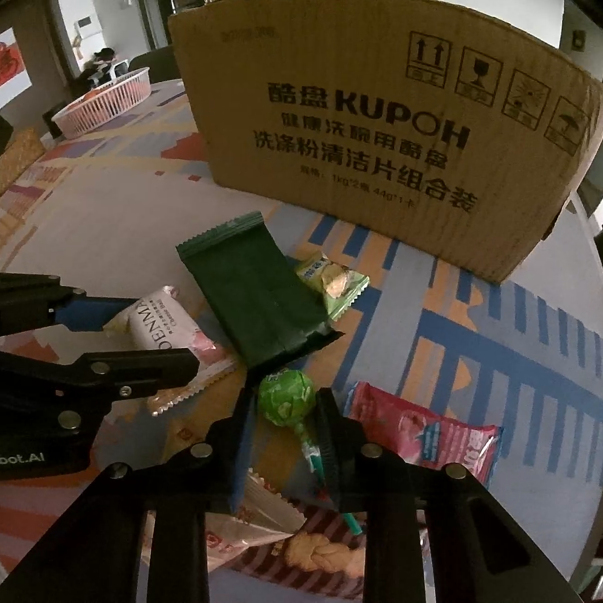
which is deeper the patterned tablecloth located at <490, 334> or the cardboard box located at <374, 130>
The patterned tablecloth.
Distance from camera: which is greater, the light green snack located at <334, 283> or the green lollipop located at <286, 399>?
The light green snack is farther.
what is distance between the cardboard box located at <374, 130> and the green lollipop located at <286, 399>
Roughly 13.0 cm in a straight line.
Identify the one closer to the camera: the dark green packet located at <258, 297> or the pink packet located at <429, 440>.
Looks like the pink packet.
